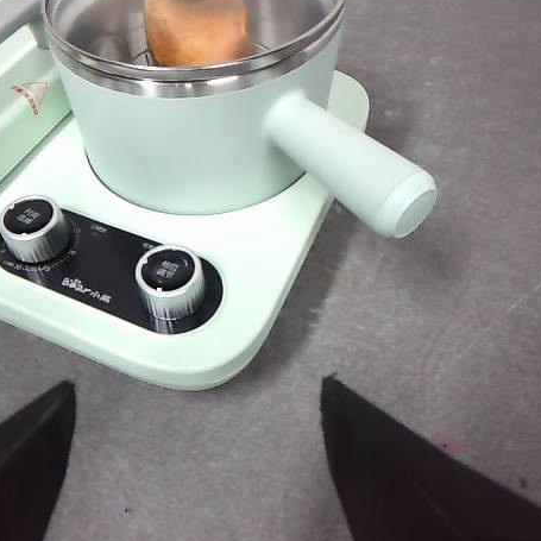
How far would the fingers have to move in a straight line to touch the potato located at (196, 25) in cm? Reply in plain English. 22.0 centimetres, roughly.
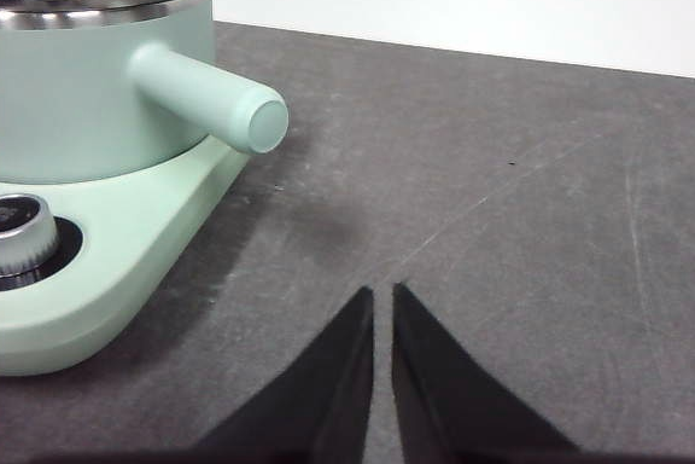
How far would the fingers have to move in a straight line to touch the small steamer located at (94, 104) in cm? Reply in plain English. 21.1 centimetres, roughly.
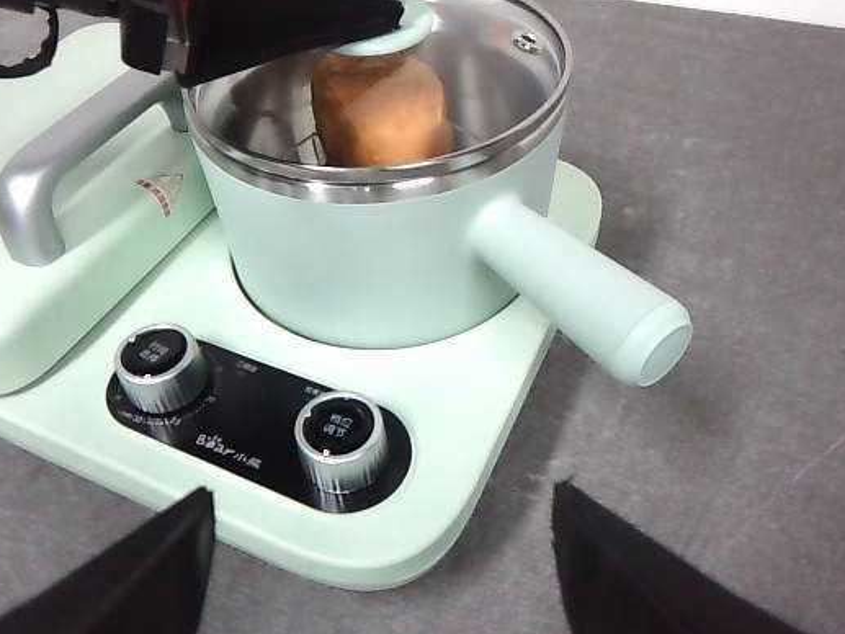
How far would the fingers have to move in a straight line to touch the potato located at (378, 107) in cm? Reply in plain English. 21.3 centimetres, roughly.
